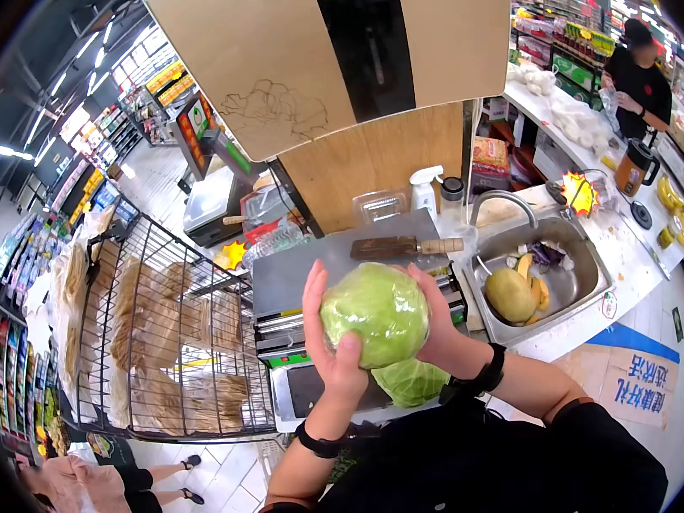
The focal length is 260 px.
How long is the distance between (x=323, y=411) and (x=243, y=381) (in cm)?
70.5

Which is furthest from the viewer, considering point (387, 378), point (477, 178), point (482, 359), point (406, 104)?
point (477, 178)

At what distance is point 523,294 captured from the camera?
0.661 m

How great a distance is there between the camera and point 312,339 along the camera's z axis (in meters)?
0.260

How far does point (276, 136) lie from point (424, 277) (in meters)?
0.304

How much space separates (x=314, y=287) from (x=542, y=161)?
1.683 meters

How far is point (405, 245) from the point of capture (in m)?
0.597

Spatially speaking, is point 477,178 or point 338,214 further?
point 477,178

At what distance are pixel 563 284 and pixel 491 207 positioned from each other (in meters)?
0.444

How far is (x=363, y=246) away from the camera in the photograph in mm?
630

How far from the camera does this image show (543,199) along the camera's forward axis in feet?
2.555

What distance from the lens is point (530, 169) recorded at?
1.499 meters

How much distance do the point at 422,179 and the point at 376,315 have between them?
51.8 cm

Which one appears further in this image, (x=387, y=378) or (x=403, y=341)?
(x=387, y=378)

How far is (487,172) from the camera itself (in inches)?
52.48

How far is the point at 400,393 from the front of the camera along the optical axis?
399 millimetres

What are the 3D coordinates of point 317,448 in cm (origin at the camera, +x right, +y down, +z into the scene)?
(-3.4, 24.8, 27.2)

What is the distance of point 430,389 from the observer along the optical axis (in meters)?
0.393

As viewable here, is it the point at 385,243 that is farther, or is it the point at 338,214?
the point at 338,214

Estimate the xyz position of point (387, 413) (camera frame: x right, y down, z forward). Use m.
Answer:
(0.114, 0.402, 0.579)

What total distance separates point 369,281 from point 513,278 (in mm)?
674

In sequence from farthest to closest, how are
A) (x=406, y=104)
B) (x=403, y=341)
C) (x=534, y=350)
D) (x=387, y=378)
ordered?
(x=534, y=350) → (x=387, y=378) → (x=406, y=104) → (x=403, y=341)

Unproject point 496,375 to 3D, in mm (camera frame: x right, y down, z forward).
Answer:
(200, 155, 273)
